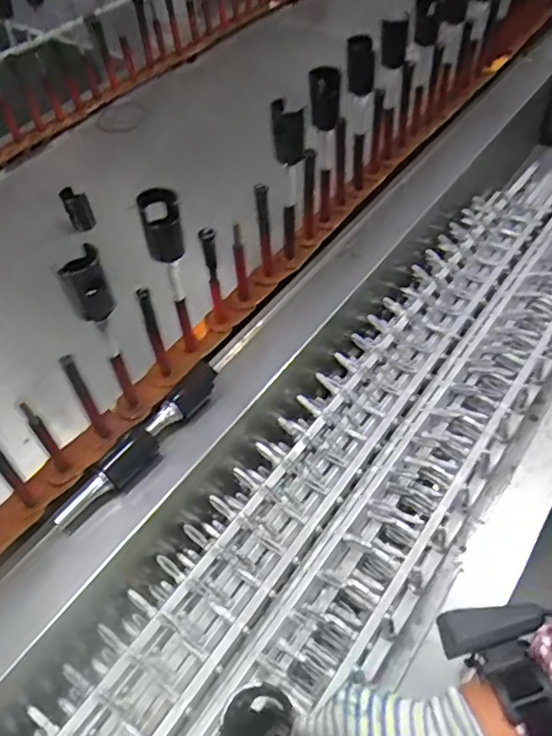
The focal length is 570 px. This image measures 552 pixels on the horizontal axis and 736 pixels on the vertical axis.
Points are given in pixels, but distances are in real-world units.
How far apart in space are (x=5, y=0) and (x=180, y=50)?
1.274ft

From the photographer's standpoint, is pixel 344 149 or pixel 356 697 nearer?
pixel 356 697

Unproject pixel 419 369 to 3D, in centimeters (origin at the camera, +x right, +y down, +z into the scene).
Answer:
(20.5, 0.2, 81.9)

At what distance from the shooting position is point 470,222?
1022 mm

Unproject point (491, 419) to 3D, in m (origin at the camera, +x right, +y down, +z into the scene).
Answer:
(0.294, 0.070, 0.784)

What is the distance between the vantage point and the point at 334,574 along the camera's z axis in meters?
0.654

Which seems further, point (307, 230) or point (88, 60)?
point (88, 60)

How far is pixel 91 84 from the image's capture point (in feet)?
3.771

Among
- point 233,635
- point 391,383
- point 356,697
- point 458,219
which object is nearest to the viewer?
point 356,697

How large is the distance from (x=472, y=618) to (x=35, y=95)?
3.653 ft

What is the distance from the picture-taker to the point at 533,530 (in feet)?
2.885

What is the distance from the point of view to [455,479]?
0.733 meters

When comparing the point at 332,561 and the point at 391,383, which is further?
the point at 391,383

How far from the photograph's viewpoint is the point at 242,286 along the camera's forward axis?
0.778 metres

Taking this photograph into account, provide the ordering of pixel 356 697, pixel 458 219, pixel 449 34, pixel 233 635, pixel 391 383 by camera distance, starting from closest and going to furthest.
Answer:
pixel 356 697 < pixel 233 635 < pixel 391 383 < pixel 449 34 < pixel 458 219

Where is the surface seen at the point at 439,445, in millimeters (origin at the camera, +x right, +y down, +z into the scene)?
(215, 102, 755)

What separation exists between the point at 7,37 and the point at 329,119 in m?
0.978

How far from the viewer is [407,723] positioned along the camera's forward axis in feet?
1.232

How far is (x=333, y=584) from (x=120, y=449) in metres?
0.287

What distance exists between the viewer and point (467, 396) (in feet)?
2.632

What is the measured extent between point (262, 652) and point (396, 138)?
79.7 cm

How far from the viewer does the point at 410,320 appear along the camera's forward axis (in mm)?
890

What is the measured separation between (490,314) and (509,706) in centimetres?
64.2
